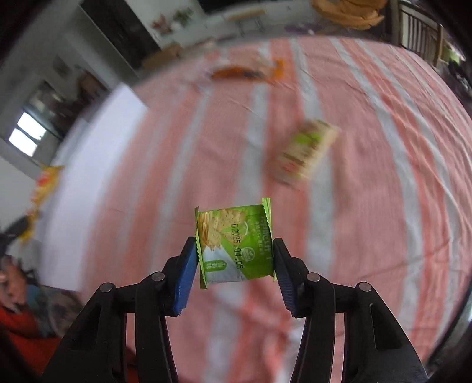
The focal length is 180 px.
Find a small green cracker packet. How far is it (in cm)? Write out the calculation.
Location: (234, 242)
Opposite edges: (231, 207), (239, 281)
Span in the image = sqrt((239 - 231)**2 + (281 - 207)**2) = 74 px
Real span ~ 4.4 cm
Distance from the camera = focal length * real span / span in the image = 180 * 4.4 / 74 = 10.7 cm
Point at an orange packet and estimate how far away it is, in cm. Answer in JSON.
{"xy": [245, 72], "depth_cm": 29.3}
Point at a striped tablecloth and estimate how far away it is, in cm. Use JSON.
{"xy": [383, 206], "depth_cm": 14.0}
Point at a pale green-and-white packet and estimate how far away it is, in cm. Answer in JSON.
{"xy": [307, 153], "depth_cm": 17.9}
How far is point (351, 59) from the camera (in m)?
0.239
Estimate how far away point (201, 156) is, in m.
0.250
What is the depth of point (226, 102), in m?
0.285
